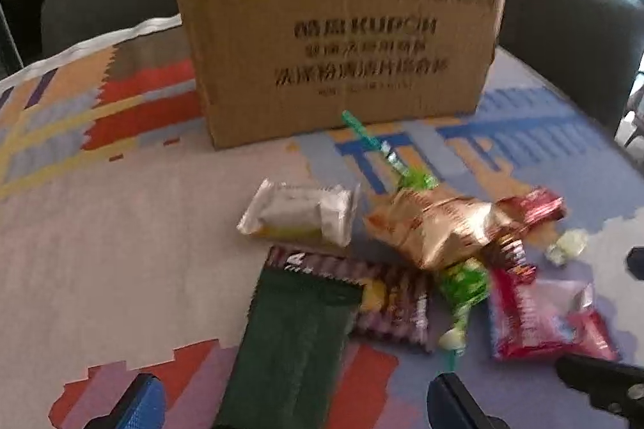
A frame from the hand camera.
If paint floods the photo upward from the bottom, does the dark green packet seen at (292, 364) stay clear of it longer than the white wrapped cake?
no
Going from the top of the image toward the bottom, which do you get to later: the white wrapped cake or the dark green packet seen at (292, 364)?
the dark green packet
